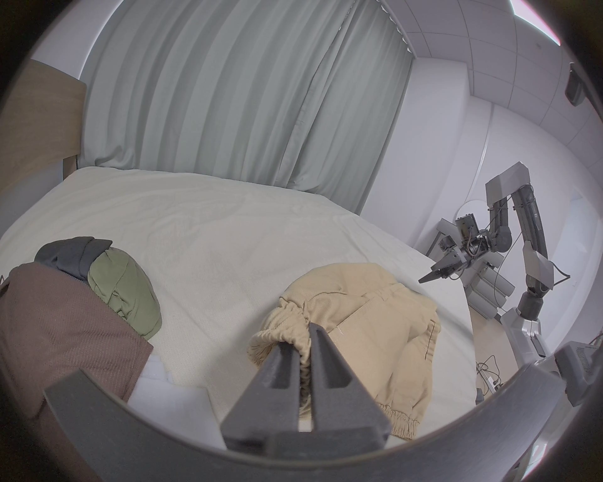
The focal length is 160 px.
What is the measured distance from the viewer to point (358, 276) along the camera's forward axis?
0.29 meters

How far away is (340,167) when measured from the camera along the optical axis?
158.6 cm

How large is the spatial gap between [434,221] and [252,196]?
2.29 m

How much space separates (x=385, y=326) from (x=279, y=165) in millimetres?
1310

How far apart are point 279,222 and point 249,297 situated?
0.36 m

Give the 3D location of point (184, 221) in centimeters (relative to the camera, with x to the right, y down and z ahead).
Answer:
(-30.1, -5.2, 36.2)

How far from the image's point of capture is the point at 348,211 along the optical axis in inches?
51.87

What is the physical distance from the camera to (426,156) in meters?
1.62

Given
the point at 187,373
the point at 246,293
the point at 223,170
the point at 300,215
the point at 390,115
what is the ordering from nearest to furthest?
the point at 187,373 < the point at 246,293 < the point at 300,215 < the point at 223,170 < the point at 390,115

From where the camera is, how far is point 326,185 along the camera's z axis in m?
1.65

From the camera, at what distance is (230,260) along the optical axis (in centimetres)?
30.6

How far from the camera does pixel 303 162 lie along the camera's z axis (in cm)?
134.6

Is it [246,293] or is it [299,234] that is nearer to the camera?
[246,293]

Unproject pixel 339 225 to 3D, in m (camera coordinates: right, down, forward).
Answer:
(0.192, -0.079, 0.807)

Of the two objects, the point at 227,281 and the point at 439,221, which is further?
the point at 439,221

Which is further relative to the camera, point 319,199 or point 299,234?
point 319,199

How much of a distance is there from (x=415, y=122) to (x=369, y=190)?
1.15 m

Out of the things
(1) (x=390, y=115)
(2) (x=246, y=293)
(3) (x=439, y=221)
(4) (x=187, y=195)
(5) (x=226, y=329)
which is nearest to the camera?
(5) (x=226, y=329)

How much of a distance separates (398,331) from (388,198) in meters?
2.23

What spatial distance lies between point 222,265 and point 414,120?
2.63 meters

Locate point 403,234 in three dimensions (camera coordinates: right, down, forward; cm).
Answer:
(140.5, -10.0, 202.5)

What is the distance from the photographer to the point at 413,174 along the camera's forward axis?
1762mm

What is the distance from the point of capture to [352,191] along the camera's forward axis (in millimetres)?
1923
